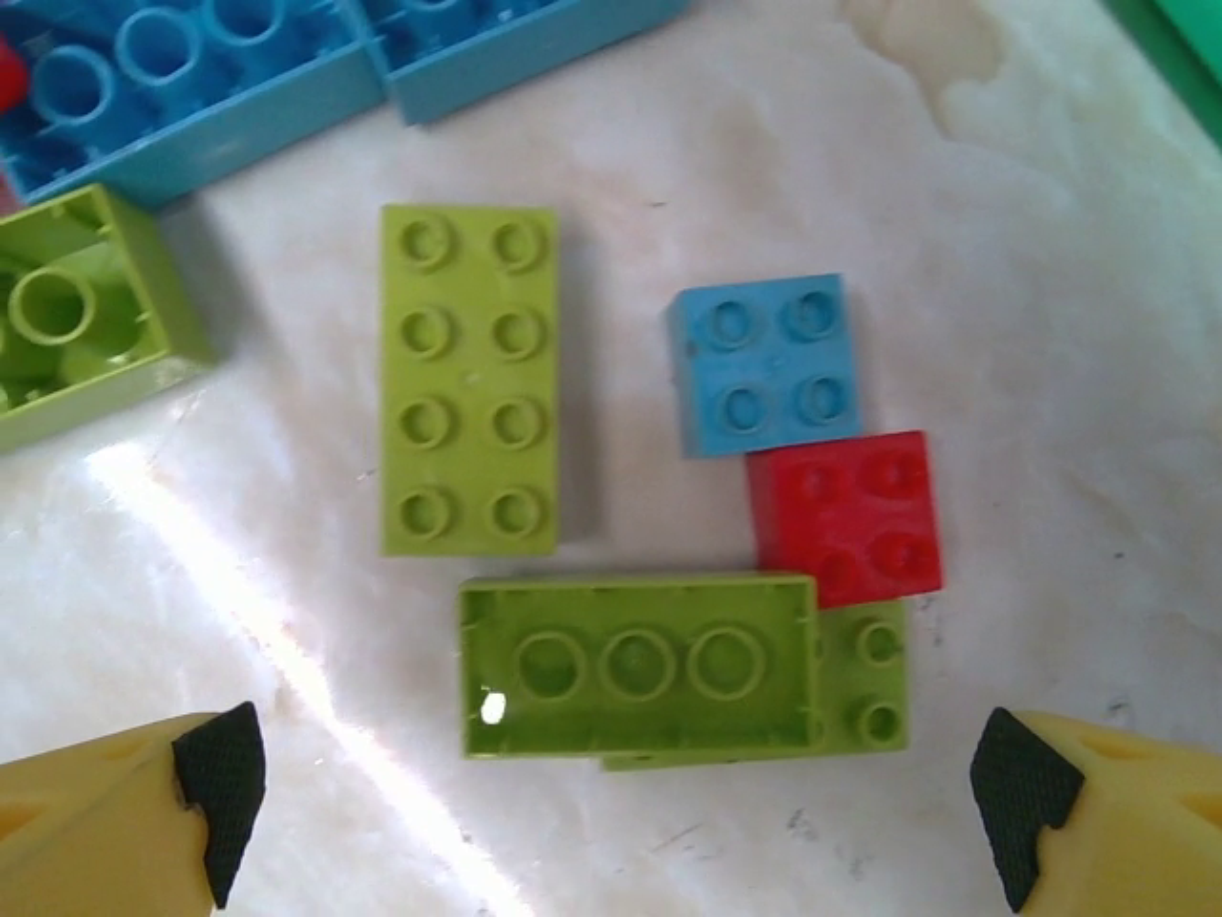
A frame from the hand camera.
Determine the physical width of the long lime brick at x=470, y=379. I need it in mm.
32 millimetres

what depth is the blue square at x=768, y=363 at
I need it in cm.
14.2 centimetres

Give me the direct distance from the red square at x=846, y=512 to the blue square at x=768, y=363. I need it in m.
0.032 metres

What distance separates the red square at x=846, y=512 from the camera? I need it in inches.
5.7 inches

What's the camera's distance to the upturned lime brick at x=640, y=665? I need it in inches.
5.5 inches

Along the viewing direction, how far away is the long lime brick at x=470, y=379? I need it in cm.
13.6 centimetres

